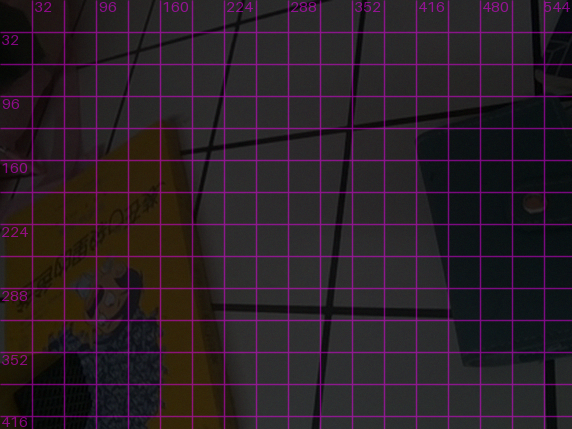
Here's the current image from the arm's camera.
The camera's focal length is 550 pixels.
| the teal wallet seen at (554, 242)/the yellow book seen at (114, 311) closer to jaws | The teal wallet. |
